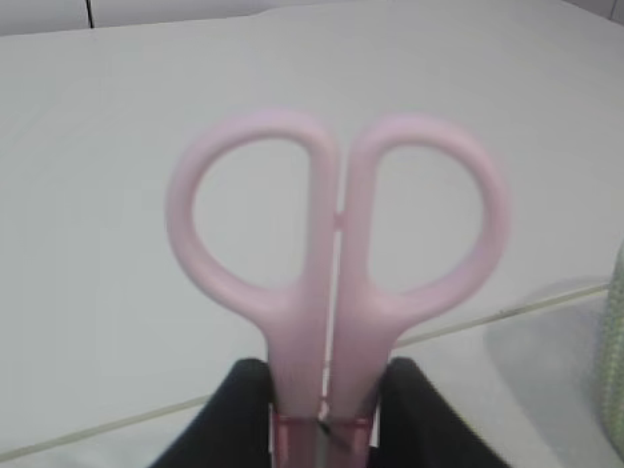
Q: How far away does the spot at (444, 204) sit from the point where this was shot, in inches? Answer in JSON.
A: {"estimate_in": 18.5}
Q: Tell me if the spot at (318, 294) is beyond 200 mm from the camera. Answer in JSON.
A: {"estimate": false}
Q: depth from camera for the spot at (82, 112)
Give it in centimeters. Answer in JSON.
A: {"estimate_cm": 57.0}
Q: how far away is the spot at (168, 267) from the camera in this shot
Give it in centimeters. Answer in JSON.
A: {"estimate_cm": 40.1}
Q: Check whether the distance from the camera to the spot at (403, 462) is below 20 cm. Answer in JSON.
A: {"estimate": true}
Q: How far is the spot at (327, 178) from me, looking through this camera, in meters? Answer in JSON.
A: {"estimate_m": 0.100}
